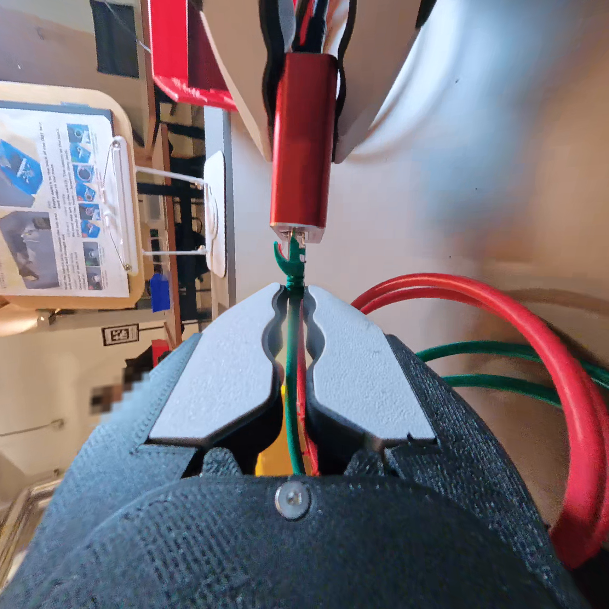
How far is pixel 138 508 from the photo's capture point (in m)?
0.05

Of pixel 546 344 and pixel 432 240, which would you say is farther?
pixel 432 240

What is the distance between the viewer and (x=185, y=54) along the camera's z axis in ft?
1.39

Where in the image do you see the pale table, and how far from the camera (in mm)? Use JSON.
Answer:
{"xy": [488, 185], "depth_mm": 135}

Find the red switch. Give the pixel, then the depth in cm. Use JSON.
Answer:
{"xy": [301, 142], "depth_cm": 10.9}

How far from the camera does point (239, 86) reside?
0.369 feet

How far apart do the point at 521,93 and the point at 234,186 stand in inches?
15.83

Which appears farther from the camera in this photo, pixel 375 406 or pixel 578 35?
pixel 578 35

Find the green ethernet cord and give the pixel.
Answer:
(293,369)

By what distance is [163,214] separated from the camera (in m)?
1.69

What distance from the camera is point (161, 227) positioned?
170.8 centimetres

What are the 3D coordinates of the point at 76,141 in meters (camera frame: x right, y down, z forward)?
(-0.353, -0.253, 0.429)

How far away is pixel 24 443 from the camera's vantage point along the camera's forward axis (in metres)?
3.82

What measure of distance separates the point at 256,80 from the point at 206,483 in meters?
0.13

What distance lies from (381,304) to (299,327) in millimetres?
47

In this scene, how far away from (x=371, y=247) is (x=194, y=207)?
12.446ft

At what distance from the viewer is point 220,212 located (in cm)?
52.8

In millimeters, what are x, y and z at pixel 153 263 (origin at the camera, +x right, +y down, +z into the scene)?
(-916, -246, 1689)

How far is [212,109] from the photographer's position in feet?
1.75
